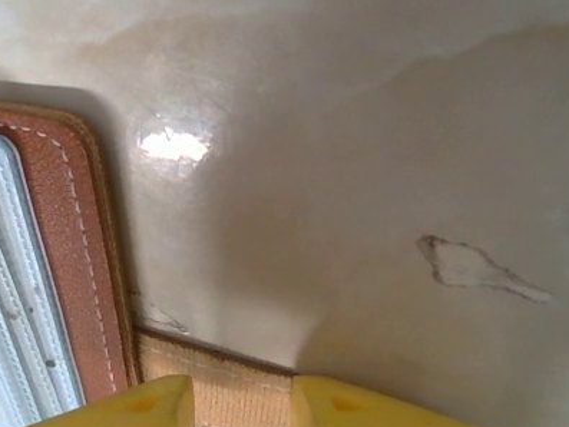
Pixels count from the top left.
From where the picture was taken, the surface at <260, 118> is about 3 inches away.
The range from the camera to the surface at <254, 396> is 4 inches.
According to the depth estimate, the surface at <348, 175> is 3 inches from the camera.
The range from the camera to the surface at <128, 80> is 3 inches.
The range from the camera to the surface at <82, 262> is 3 inches.
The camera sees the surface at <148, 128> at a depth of 3 inches.
